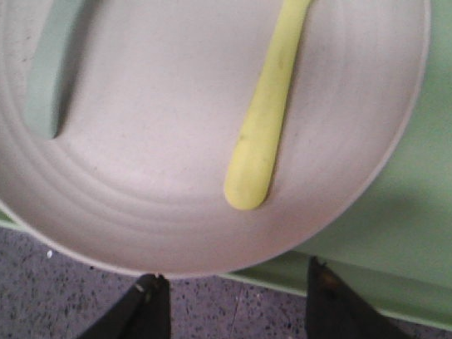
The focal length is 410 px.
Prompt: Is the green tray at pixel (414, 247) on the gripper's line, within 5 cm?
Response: no

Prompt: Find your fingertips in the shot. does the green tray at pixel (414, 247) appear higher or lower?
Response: higher

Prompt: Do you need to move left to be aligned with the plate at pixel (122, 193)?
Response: yes

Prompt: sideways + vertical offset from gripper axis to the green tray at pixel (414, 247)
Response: right 9.4 cm / down 3.3 cm

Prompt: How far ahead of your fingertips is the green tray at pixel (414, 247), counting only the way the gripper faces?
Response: about 9.4 cm

